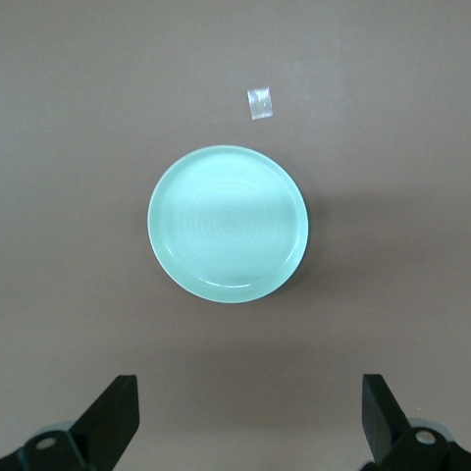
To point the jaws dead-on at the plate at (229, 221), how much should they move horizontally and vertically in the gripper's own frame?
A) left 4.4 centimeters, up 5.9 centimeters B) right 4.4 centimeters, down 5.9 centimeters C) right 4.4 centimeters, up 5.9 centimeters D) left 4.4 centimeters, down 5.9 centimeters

A

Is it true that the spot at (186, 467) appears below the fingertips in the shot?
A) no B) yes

B

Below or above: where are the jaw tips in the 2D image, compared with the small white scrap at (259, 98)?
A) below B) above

A

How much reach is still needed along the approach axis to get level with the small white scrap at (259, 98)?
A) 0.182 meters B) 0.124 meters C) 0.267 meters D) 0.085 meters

C

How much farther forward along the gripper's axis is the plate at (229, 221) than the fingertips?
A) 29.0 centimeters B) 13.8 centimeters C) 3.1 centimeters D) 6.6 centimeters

A

